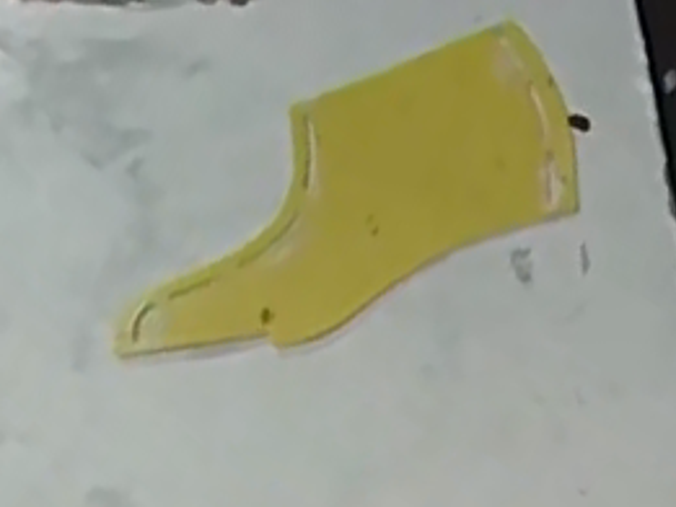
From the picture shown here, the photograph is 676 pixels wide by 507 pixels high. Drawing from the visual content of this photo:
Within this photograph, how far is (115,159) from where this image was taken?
44.6 centimetres

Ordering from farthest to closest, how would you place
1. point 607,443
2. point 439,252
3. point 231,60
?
point 231,60
point 439,252
point 607,443

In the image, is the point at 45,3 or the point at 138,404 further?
the point at 45,3

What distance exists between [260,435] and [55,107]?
0.131 meters

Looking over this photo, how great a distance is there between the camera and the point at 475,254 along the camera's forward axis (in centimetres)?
41.7

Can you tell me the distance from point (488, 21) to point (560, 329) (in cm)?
11.7

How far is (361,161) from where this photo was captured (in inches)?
17.12

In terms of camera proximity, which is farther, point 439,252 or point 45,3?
point 45,3

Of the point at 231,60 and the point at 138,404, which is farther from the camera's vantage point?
the point at 231,60

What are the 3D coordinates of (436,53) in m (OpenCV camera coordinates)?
(0.030, -0.062, 0.452)

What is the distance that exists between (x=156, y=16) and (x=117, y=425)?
0.476ft

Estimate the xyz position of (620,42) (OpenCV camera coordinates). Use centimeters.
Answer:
(8.9, -6.7, 45.8)

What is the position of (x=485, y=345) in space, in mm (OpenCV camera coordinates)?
(40, 25, 399)

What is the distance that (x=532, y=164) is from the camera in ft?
1.419

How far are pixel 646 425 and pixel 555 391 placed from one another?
0.025 metres

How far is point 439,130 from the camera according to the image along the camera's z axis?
44.0 centimetres

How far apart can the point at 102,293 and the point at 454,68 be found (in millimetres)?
125

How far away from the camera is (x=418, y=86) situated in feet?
1.466

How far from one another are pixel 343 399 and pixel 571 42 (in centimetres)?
14.2

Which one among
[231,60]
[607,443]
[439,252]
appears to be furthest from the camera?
[231,60]

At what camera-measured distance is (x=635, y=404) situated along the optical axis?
0.386 m

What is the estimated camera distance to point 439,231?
0.422 meters

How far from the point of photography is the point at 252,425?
393 mm
